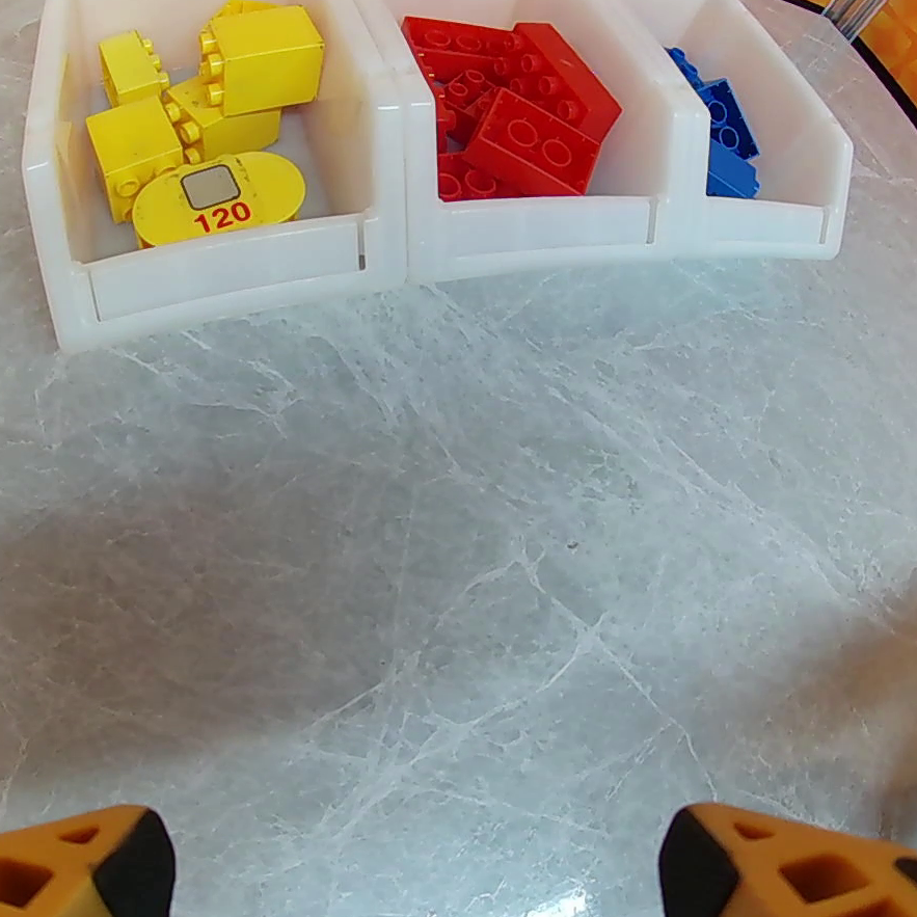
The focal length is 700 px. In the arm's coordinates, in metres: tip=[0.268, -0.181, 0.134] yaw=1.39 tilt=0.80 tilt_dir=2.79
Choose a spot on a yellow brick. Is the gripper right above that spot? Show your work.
Yellow brick: pixel (133, 73)
Spot straight below the gripper: (297, 757)
Gap right in the picture ≈ -0.086 m
Gap up in the picture ≈ 0.259 m
Picture right, in the arm's axes = (cos(yaw), sin(yaw)) = (cos(1.39), sin(1.39)) = (0.180, 0.984)
Picture up, in the arm's axes = (-sin(yaw), cos(yaw)) = (-0.984, 0.180)
Move = gap right · picture right + gap up · picture up = -0.086 · (0.180, 0.984) + 0.259 · (-0.984, 0.180) = (-0.270, -0.038) m
Target = tip + move = (0.268, -0.181) + (-0.270, -0.038) = (-0.002, -0.219) m
Length of the move = √((-0.270)² + (-0.038)²) = 0.273 m
Lined up (within 0.02 m)? 0.273 ≥ 0.02, so no
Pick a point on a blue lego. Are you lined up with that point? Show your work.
Blue lego: pixel (732, 176)
Spot straight below the gripper: (297, 757)
Gap right in the picture ≈ 0.194 m
Gap up in the picture ≈ 0.246 m
Picture right, in the arm's axes = (cos(yaw), sin(yaw)) = (cos(1.39), sin(1.39)) = (0.180, 0.984)
Picture up, in the arm's axes = (-sin(yaw), cos(yaw)) = (-0.984, 0.180)
Move = gap right · picture right + gap up · picture up = 0.194 · (0.180, 0.984) + 0.246 · (-0.984, 0.180) = (-0.207, 0.235) m
Target = tip + move = (0.268, -0.181) + (-0.207, 0.235) = (0.061, 0.054) m
Length of the move = √((-0.207)² + 0.235²) = 0.313 m
Lined up (within 0.02 m)? 0.313 ≥ 0.02, so no
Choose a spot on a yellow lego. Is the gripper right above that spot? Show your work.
Yellow lego: pixel (262, 61)
Spot straight below the gripper: (297, 757)
Gap right in the picture ≈ -0.029 m
Gap up in the picture ≈ 0.232 m
Picture right, in the arm's axes = (cos(yaw), sin(yaw)) = (cos(1.39), sin(1.39)) = (0.180, 0.984)
Picture up, in the arm's axes = (-sin(yaw), cos(yaw)) = (-0.984, 0.180)
Move = gap right · picture right + gap up · picture up = -0.029 · (0.180, 0.984) + 0.232 · (-0.984, 0.180) = (-0.234, 0.013) m
Target = tip + move = (0.268, -0.181) + (-0.234, 0.013) = (0.034, -0.168) m
Length of the move = √((-0.234)² + 0.013²) = 0.234 m
Lined up (within 0.02 m)? 0.234 ≥ 0.02, so no
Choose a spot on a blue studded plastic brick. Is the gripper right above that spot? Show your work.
Blue studded plastic brick: pixel (732, 132)
Spot straight below the gripper: (297, 757)
Gap right in the picture ≈ 0.212 m
Gap up in the picture ≈ 0.289 m
Picture right, in the arm's axes = (cos(yaw), sin(yaw)) = (cos(1.39), sin(1.39)) = (0.180, 0.984)
Picture up, in the arm's axes = (-sin(yaw), cos(yaw)) = (-0.984, 0.180)
Move = gap right · picture right + gap up · picture up = 0.212 · (0.180, 0.984) + 0.289 · (-0.984, 0.180) = (-0.246, 0.261) m
Target = tip + move = (0.268, -0.181) + (-0.246, 0.261) = (0.022, 0.080) m
Length of the move = √((-0.246)² + 0.261²) = 0.359 m
Lined up (within 0.02 m)? 0.359 ≥ 0.02, so no
